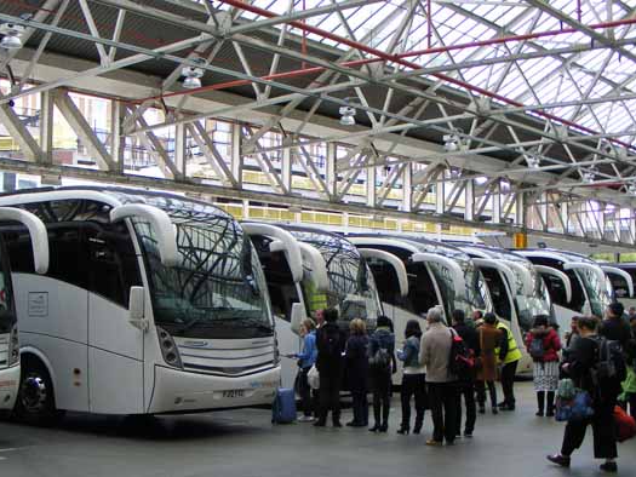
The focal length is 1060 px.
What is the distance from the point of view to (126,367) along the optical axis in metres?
11.3

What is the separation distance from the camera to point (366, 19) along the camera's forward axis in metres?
21.5

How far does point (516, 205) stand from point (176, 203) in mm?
27153

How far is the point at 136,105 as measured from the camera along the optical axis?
2285 cm

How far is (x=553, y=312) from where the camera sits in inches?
892

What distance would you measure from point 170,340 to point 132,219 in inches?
55.1

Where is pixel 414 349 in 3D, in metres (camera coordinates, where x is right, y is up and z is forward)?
(1.09, -1.24, 11.97)

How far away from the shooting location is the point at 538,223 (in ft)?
158

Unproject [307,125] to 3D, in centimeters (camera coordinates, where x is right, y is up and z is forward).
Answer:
(-28, 286, 2682)

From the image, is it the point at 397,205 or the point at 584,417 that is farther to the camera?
the point at 397,205

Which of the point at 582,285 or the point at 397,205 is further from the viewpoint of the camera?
the point at 397,205

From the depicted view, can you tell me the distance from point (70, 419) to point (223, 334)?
2.93m

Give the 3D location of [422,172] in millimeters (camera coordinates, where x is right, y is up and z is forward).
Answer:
(3236, 2053, 33159)

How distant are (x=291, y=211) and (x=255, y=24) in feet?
42.0

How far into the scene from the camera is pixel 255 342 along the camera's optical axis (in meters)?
12.2

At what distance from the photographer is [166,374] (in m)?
11.1

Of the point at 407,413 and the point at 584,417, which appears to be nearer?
the point at 584,417

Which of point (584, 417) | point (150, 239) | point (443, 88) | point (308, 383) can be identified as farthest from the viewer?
point (443, 88)

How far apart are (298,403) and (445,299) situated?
4165mm

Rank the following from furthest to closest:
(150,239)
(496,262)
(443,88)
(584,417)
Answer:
(443,88) > (496,262) > (150,239) > (584,417)

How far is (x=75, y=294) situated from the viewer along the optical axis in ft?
38.9

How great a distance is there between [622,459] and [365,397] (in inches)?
139

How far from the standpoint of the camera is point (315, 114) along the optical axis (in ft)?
87.3
